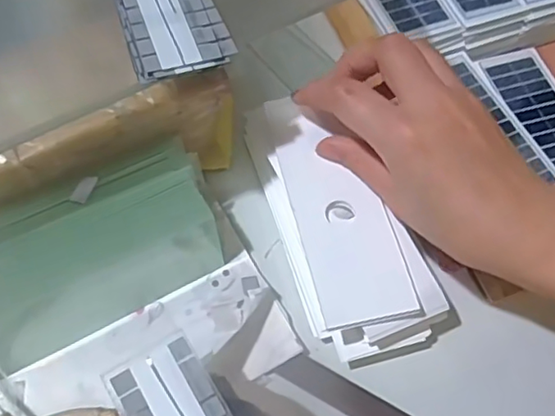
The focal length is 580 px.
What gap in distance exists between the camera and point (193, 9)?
28.8 centimetres

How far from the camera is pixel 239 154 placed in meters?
0.388

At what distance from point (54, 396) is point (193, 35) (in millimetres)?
204

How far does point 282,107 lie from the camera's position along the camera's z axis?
0.358 meters

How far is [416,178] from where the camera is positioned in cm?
29.6

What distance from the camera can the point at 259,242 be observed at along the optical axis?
1.209 ft

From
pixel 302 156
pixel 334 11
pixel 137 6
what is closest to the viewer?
pixel 137 6

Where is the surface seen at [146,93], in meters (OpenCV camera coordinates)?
(-0.071, -0.062, 0.308)

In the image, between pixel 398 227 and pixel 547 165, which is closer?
pixel 398 227

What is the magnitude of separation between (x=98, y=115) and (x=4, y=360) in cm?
14.4

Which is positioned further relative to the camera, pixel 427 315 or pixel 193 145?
pixel 193 145

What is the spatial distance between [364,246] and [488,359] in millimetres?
105

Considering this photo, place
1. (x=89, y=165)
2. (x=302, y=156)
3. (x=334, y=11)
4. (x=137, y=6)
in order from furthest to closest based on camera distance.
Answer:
(x=334, y=11) > (x=302, y=156) > (x=89, y=165) > (x=137, y=6)

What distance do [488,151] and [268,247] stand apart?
143 mm

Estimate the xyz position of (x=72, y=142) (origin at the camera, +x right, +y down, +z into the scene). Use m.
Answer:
(-0.108, -0.035, 0.297)

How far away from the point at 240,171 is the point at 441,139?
0.143m

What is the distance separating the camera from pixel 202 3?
291 millimetres

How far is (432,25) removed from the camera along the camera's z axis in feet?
1.368

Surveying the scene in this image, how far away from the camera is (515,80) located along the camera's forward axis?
17.11 inches

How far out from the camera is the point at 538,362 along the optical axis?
356mm

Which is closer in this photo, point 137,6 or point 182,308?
point 137,6

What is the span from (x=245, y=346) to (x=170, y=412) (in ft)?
0.253

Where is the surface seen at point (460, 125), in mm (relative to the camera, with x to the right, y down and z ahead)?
(90, -41, 291)
